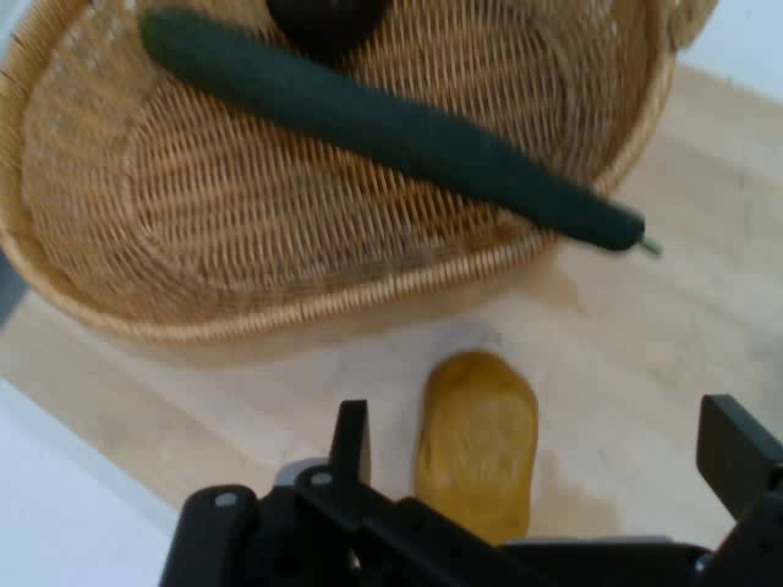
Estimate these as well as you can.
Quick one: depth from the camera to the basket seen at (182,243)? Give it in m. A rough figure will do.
0.44 m
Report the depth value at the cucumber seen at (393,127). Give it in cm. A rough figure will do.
35 cm
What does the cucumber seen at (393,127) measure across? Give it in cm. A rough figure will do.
3 cm
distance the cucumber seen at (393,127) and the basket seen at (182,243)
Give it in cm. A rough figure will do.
16 cm
